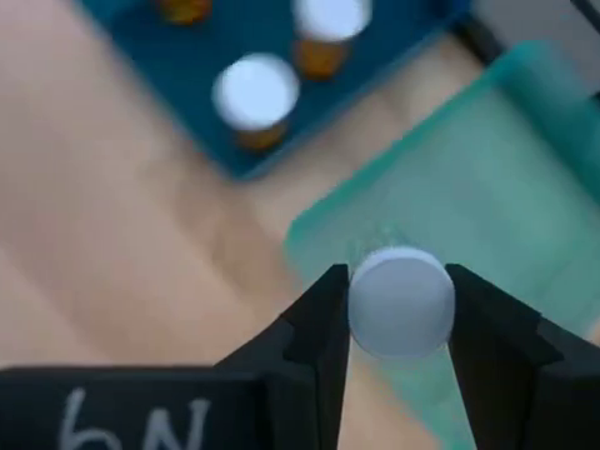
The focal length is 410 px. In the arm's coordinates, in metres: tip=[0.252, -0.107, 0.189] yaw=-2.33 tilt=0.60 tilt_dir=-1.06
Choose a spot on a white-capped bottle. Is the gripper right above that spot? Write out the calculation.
White-capped bottle: pixel (399, 301)
Where the gripper would land: (391, 294)
Error right in the picture ≈ -0.003 m
Error up in the picture ≈ -0.003 m
Picture right, in the arm's axes = (cos(yaw), sin(yaw)) = (cos(-2.33), sin(-2.33)) = (-0.688, -0.725)
Picture up, in the arm's axes = (-sin(yaw), cos(yaw)) = (0.725, -0.688)
Move = error right × picture right + error up × picture up = -0.003 × (-0.688, -0.725) + (-0.003) × (0.725, -0.688) = (0.000, 0.004) m
Target = tip + move = (0.252, -0.107) + (0.000, 0.004) = (0.252, -0.103) m
Length of the move = √(0.000² + 0.004²) = 0.004 m
Lined up (within 0.02 m)? 0.004 < 0.02, so yes
